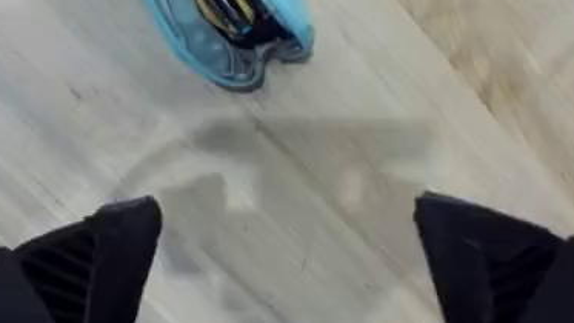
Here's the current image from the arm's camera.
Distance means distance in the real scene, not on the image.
[request] How far does point <527, 188> sit from point <190, 148>?
[reply] Roughly 25.8 centimeters
[request] How far does point <273, 316> sit from point <65, 39>?
[reply] Roughly 24.7 centimeters
[request] How far does point <168, 65> sit from point <114, 42>?
[reply] Roughly 3.9 centimeters
[request] How far into the scene is point <168, 65>, counting from the camera?
[reply] Roughly 39.3 centimeters
[request] Estimate the camera's range to point <151, 111>.
[reply] Roughly 39.5 centimeters
